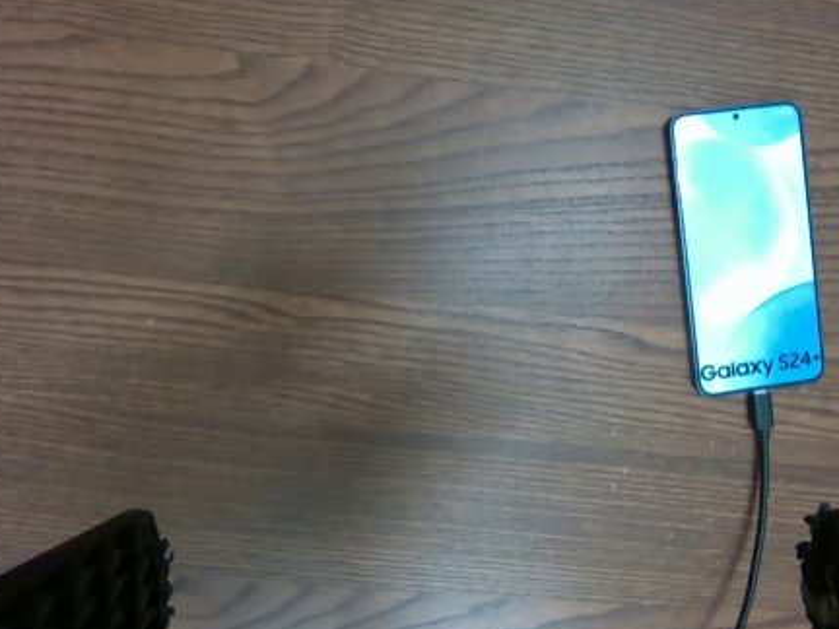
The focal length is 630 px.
Query: The slim light-blue-screened smartphone at x=737, y=146: how far in front of the fingers, along the direction the hand points?
Result: 28.1 cm
Query: lateral delta fingertips to the slim light-blue-screened smartphone at x=737, y=146
Result: 14.7 cm to the right
